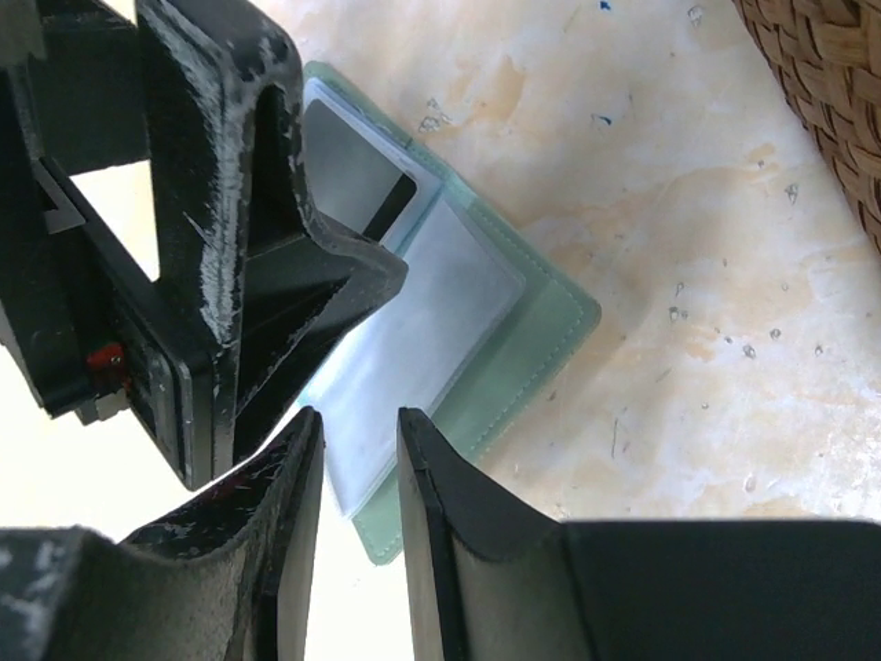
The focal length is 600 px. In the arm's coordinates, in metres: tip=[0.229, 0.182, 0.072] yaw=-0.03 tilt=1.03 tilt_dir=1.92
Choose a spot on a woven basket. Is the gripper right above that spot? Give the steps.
Woven basket: at (867, 152)
Where the gripper would land: (361, 416)
Error right in the image ~ 0.104 m
Error up in the image ~ 0.056 m
Image right, in the arm's axes = (cos(yaw), sin(yaw)) = (cos(-0.03), sin(-0.03)) = (1.000, -0.030)
Image up, in the arm's axes = (-sin(yaw), cos(yaw)) = (0.030, 1.000)
Move = error right * image right + error up * image up = 0.104 * (1.000, -0.030) + 0.056 * (0.030, 1.000) = (0.106, 0.053) m
Target = tip + move = (0.229, 0.182) + (0.106, 0.053) = (0.335, 0.235) m
Length of the move = sqrt(0.106**2 + 0.053**2) = 0.119 m
Lined up (within 0.02 m)? 0.119 >= 0.02, so no
